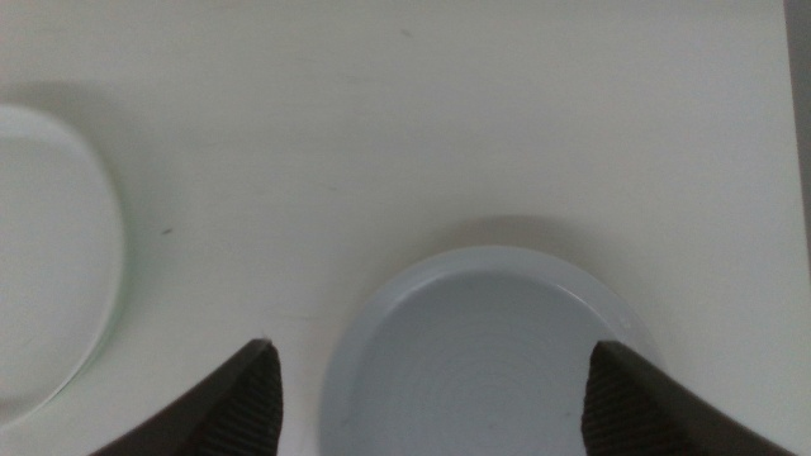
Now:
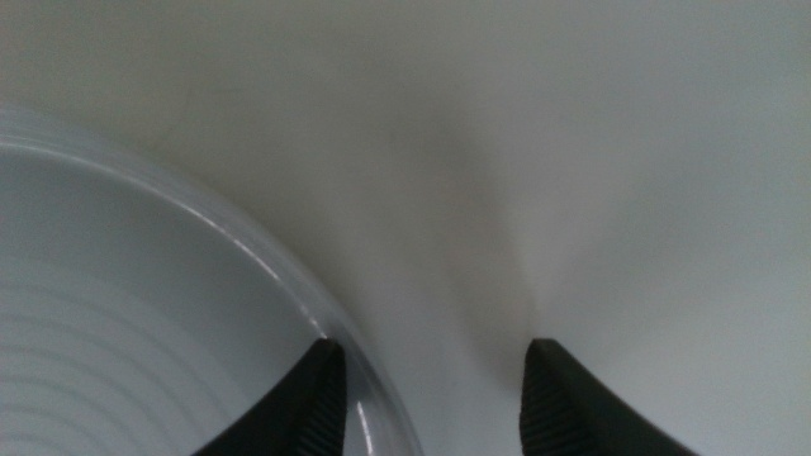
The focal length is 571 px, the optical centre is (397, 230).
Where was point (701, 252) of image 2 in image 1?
[773, 343]
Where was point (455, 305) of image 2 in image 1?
[675, 356]
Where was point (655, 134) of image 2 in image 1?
[750, 296]
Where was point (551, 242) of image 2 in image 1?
[713, 333]
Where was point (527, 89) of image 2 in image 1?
[701, 275]
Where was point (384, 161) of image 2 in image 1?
[646, 296]
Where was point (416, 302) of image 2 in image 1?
[659, 353]
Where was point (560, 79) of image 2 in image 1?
[713, 273]
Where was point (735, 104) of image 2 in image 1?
[778, 288]
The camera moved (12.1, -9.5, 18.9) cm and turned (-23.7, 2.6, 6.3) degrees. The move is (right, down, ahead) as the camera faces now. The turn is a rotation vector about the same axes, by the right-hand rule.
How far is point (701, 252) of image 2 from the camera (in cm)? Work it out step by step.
Same point in image 1: (773, 343)
Lens distortion: small
Corrected for the turn = (773, 343) rotated by (23.7, -2.6, -6.3) degrees = (740, 63)
Disparity in y = 63 − 252 = -189 px
Pixels from centre = 63 − 230 = -167 px
Depth = (focal length × move down − pixels from centre × move ahead) ÷ disparity = (571 × (-9.5) − (-167) × 18.9) ÷ (-189) = (-5424.5 − (-3156.3)) ÷ (-189) = -2268.2 ÷ (-189) = 12.0 cm
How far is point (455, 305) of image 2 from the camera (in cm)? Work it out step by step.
Same point in image 1: (675, 356)
Lens distortion: small
Corrected for the turn = (675, 356) rotated by (23.7, -2.6, -6.3) degrees = (644, 87)
Disparity in y = 87 − 305 = -218 px
Pixels from centre = 87 − 230 = -143 px
Depth = (focal length × move down − pixels from centre × move ahead) ÷ disparity = (571 × (-9.5) − (-143) × 18.9) ÷ (-218) = (-5424.5 − (-2702.7)) ÷ (-218) = -2721.8 ÷ (-218) = 12.5 cm
